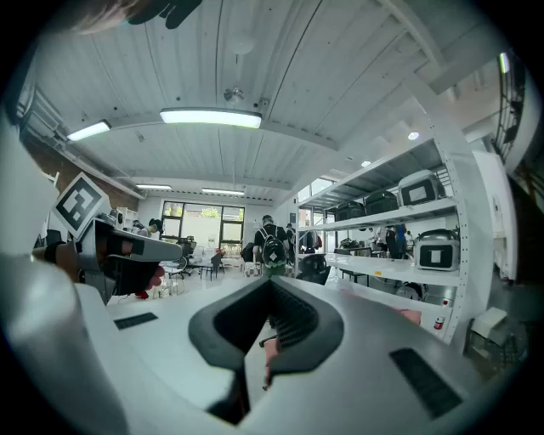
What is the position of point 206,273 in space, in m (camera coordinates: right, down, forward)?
(-2.042, 1.762, 3.399)

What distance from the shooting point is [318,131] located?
157.9 cm

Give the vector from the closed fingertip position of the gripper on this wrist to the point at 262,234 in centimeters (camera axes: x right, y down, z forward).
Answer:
(-15.8, 21.9, 166.9)

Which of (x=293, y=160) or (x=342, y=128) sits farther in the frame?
(x=293, y=160)

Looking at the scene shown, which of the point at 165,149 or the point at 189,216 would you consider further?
the point at 189,216

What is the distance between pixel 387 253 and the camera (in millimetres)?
3101

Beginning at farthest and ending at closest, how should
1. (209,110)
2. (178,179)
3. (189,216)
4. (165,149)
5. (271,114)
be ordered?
(189,216) → (178,179) → (165,149) → (271,114) → (209,110)

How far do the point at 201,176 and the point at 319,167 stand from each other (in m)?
2.622

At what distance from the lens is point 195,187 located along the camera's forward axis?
11.836 ft

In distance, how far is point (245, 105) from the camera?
120.9 cm

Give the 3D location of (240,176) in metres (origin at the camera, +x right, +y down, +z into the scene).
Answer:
(-0.824, -0.935, 2.991)

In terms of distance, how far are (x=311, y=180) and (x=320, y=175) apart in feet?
0.916

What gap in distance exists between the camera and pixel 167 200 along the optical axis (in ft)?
12.530

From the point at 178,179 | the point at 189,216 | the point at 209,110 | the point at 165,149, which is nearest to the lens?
the point at 209,110

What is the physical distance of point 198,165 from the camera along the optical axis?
2403 millimetres

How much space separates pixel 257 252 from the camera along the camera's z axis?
6.116 feet

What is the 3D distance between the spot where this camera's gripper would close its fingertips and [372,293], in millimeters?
1623

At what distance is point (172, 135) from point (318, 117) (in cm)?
213.9

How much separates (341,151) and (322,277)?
1.737 m

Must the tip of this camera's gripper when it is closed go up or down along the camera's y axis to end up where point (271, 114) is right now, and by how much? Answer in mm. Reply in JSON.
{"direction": "up", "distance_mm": 1295}

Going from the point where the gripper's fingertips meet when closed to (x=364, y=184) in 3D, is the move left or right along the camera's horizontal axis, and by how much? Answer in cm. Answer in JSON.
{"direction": "right", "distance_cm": 93.6}

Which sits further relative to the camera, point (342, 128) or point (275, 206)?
point (275, 206)

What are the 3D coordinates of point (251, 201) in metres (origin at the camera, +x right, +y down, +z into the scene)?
(-0.830, -0.470, 4.595)

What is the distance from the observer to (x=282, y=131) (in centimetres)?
148.6

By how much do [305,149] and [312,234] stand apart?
3439 mm

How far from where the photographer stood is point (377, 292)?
3.391 ft

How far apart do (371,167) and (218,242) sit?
4538 mm
